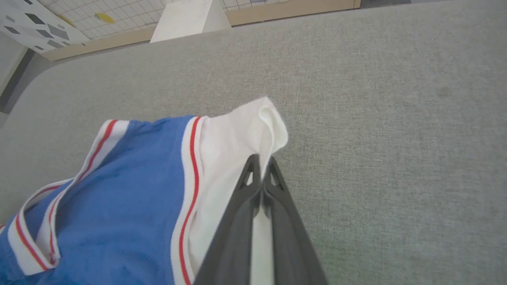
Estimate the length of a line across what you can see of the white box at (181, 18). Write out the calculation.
Real span ≈ 25.2 cm
Endpoints: (158, 23), (223, 10)
Apparent span = √((223 − 158)² + (23 − 10)²) = 66 px
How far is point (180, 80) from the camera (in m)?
0.236
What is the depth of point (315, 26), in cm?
21.6
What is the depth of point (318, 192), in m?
0.143
